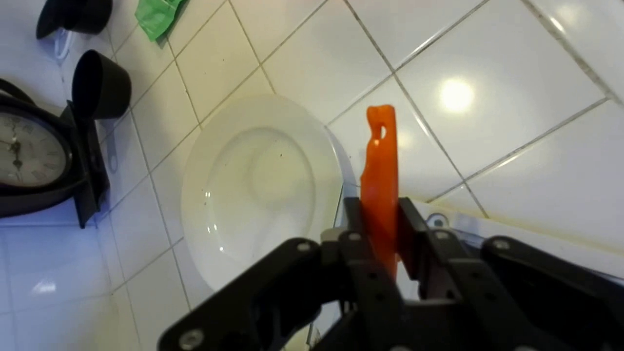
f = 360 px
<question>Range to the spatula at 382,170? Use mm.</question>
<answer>158</answer>
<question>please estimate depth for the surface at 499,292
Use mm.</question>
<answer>91</answer>
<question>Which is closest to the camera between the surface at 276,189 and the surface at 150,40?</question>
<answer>surface at 276,189</answer>
